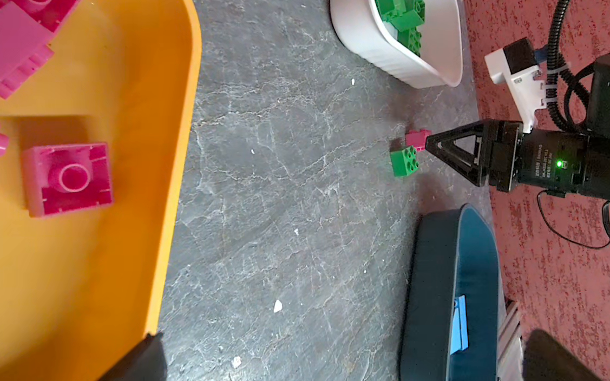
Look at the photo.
(1) In three-dimensional space, how far apart are the point at [47, 77] and the point at [74, 171]?
1. 3.2 cm
2. 8.4 cm
3. 5.2 cm
4. 2.0 cm
Solution: 3.
(2) Determine the distance from the point at [138, 326] to the point at [193, 168].
1. 20.8 cm
2. 6.3 cm
3. 11.4 cm
Solution: 3.
(3) i need the depth for the point at [47, 77]
1. 198.9 cm
2. 93.9 cm
3. 20.9 cm
4. 44.3 cm
Solution: 3.
(4) Which object lies further away from the lens, the point at [138, 326] or the point at [87, 79]?
1. the point at [87, 79]
2. the point at [138, 326]
Solution: 1.
(5) Please tell me the depth of the point at [193, 168] as seen from the camera.
1. 27.1 cm
2. 43.7 cm
3. 16.9 cm
Solution: 1.
(6) What is the distance between the camera and the point at [74, 171]?
1. 20.5 cm
2. 9.5 cm
Solution: 1.
